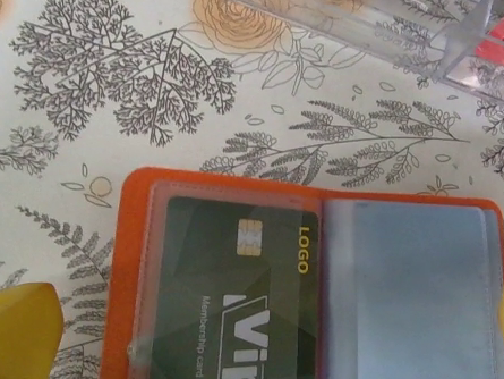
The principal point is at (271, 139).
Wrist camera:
Question: Report the vector from the camera to the dark green VIP card as three numbers in meters, with axes x right, y down, z forward.
Answer: (-0.011, 0.056, 0.132)

